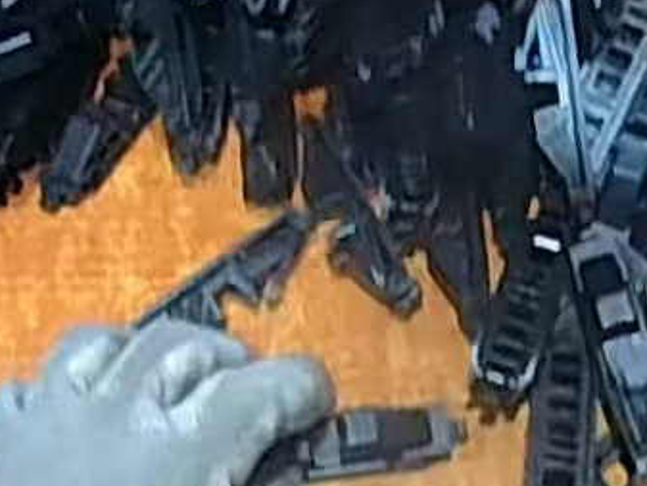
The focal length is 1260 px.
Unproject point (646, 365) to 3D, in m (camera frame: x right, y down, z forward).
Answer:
(0.098, 0.037, 0.376)

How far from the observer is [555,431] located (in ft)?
1.21

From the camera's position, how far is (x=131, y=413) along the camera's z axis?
1.068 ft

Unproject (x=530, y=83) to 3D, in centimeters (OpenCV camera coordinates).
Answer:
(6.9, -5.3, 41.9)

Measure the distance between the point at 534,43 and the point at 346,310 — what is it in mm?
109

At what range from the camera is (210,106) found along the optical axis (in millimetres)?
436

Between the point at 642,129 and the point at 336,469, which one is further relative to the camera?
the point at 642,129

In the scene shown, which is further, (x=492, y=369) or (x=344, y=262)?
(x=344, y=262)

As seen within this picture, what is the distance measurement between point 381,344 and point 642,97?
126mm

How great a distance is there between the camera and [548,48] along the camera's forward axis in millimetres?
416

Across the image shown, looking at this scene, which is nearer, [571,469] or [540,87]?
[571,469]

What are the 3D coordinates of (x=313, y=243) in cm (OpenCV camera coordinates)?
(-0.3, 0.0, 42.6)

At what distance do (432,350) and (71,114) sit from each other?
0.15 metres

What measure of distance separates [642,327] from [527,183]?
0.07 metres

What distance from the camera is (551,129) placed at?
0.41 metres

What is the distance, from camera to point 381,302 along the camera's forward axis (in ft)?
1.36

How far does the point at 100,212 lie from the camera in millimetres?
438

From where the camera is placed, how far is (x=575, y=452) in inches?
14.36

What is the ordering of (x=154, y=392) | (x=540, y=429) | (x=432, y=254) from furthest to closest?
(x=432, y=254), (x=540, y=429), (x=154, y=392)

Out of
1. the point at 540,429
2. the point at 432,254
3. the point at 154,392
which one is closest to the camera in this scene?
the point at 154,392

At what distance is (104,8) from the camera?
44.5cm

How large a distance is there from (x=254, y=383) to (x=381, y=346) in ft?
0.24

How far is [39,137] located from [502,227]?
0.517ft
